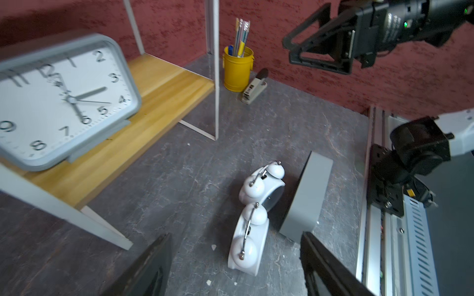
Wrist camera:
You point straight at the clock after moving 187 mm to the left and 51 mm up.
